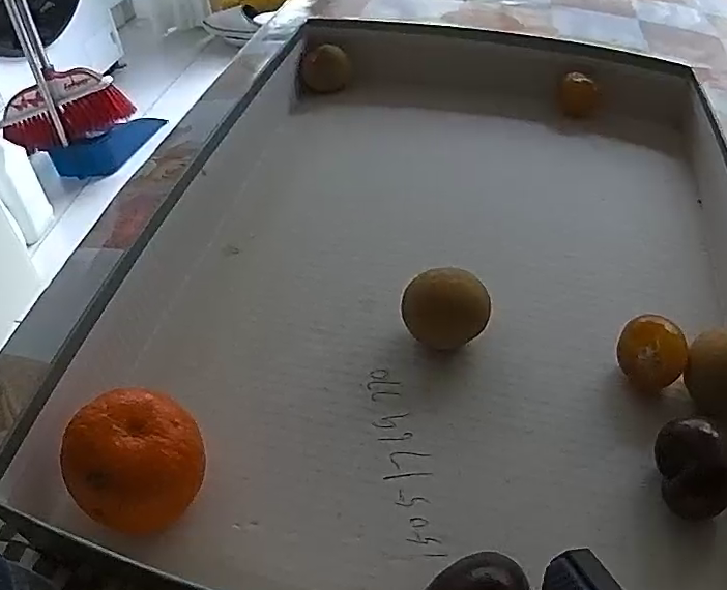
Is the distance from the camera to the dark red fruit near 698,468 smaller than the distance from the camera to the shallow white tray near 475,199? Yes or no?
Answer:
yes
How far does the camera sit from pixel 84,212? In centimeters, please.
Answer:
120.4 centimeters
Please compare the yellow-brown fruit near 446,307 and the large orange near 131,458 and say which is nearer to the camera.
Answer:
the large orange
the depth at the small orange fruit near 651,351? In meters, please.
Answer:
0.180 meters
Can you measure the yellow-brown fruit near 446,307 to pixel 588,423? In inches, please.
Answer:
2.2 inches
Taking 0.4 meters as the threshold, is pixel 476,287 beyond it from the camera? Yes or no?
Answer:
no
